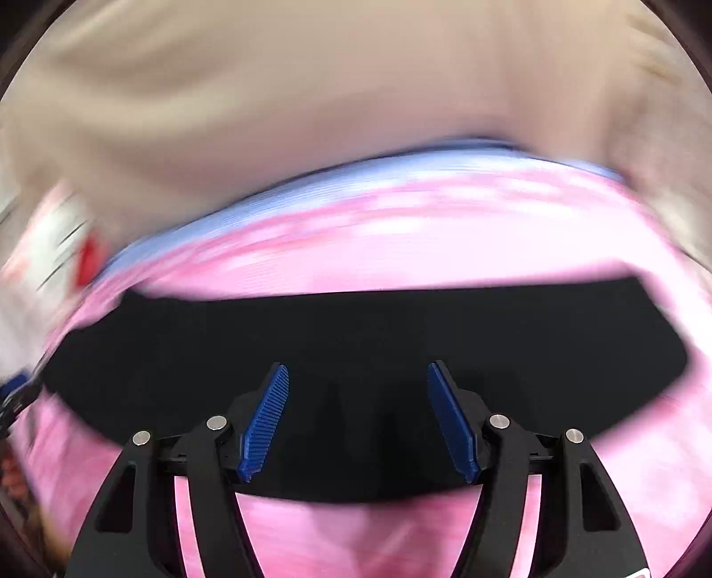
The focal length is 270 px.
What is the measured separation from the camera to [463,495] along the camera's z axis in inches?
4.54

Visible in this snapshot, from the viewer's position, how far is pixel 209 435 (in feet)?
0.220

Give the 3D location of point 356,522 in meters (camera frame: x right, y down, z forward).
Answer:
(-0.001, 0.126, 0.118)

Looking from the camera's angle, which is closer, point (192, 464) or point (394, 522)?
point (192, 464)

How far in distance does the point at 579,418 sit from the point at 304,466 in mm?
177

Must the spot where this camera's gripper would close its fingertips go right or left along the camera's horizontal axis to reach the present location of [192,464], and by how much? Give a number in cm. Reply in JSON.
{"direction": "left", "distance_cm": 4.5}

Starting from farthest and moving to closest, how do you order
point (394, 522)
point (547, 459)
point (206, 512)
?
point (394, 522) → point (547, 459) → point (206, 512)

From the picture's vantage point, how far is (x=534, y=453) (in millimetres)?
62

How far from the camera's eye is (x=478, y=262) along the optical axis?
0.748 ft

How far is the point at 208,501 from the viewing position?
4.3 centimetres

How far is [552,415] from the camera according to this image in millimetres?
128

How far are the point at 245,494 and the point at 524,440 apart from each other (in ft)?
0.556

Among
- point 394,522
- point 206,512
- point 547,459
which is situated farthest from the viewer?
point 394,522

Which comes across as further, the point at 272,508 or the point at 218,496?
the point at 272,508

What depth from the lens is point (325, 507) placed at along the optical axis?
12.8 cm

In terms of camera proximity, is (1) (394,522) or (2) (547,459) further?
(1) (394,522)

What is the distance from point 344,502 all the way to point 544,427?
0.417ft

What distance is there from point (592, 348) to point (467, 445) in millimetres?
159

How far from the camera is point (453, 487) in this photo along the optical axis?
0.120 m

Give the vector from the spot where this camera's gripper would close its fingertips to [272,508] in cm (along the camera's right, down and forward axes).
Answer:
(-5.5, 9.6, 0.2)

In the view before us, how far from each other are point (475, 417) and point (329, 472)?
106 millimetres

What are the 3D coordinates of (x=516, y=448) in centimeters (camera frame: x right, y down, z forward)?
(4.5, 4.2, 6.0)

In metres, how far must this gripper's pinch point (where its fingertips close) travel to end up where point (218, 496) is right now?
0.090

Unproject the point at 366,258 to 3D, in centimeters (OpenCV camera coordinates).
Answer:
(0.8, -3.8, 25.4)

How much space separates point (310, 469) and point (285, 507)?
0.032 m

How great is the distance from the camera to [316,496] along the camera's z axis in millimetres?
132
